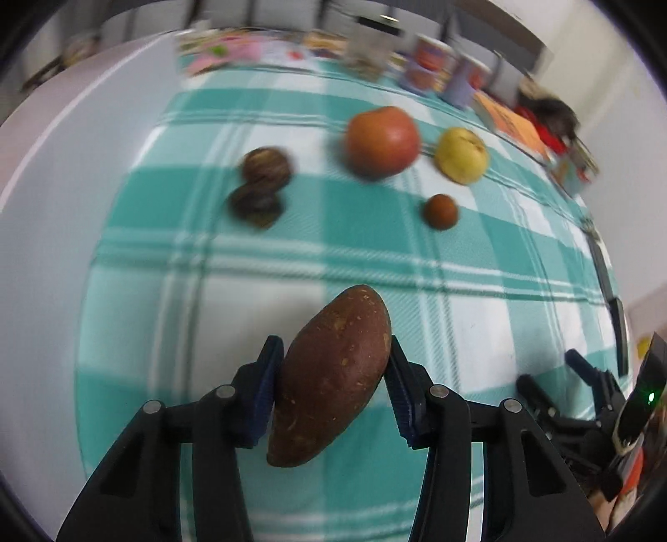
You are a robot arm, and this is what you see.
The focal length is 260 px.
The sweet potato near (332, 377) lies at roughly 8 cm from the camera.
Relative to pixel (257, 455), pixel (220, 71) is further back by 17 cm.
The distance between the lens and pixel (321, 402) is 8 cm.
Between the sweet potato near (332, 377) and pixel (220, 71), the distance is 44 cm.
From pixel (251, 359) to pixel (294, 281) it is 6 cm.
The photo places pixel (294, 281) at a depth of 16 cm.
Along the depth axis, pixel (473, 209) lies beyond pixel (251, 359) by 10 cm.
